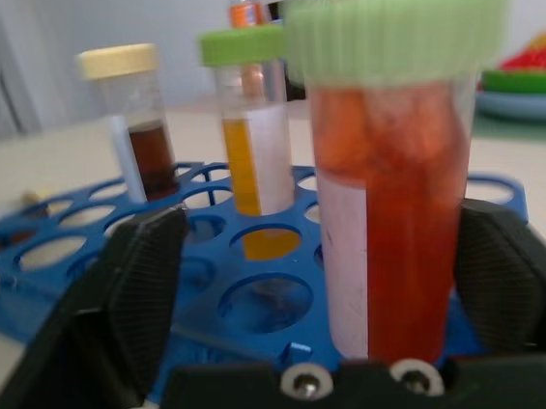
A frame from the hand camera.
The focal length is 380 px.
**Question:** Depth to the red tube at 392,220, please. I need it in millimeters. No need to be exact. Leave out the unit.
**Answer:** 74

**Question:** How far away does the surface at 341,334 sit from the point where this was shot? I need it in millimeters. No need to be exact. Leave out the unit.
**Answer:** 94

**Question:** The surface at 378,283 is how far from the camera? I need it in millimeters. No need to be exact. Leave out the unit.
**Answer:** 82

